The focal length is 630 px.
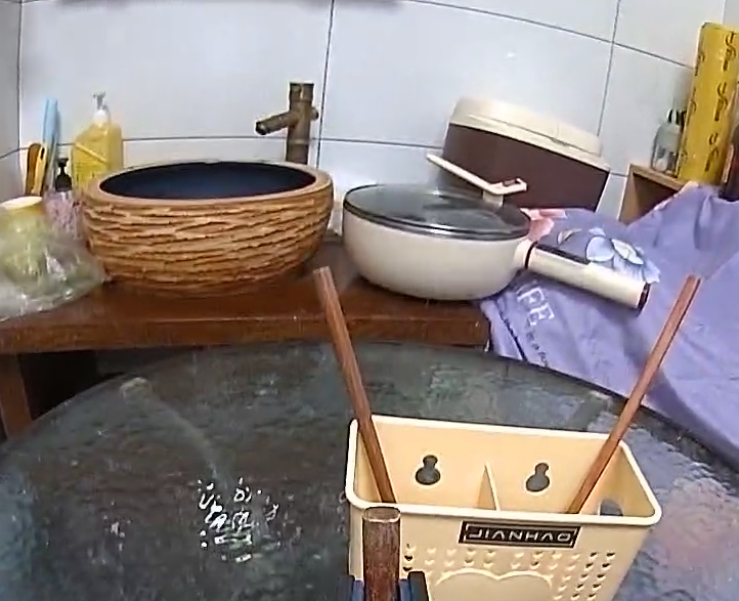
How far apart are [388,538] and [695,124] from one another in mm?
1310

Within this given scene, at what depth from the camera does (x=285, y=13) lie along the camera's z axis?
1099 millimetres

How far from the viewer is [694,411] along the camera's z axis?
2.447ft

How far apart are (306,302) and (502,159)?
0.421 meters

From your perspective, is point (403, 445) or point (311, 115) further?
point (311, 115)

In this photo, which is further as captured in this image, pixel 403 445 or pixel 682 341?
pixel 682 341

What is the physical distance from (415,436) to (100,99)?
996 millimetres

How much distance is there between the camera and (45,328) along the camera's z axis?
2.481ft

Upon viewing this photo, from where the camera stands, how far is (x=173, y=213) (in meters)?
0.772

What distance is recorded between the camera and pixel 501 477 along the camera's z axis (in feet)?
1.040

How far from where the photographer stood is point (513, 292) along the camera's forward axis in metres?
0.919

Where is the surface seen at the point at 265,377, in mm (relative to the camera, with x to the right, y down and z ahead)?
(-112, 81, 668)

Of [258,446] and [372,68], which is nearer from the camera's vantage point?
[258,446]

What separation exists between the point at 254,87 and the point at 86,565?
0.957 m

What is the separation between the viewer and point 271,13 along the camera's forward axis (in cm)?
109.3

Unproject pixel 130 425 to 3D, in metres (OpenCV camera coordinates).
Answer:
(-0.228, 0.112, 0.560)

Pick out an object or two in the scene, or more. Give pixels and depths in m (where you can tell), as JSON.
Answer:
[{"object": "cream utensil holder", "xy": [504, 550], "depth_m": 0.252}, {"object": "round glass desk", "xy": [58, 561]}]

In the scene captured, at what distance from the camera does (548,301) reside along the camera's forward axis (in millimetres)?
891
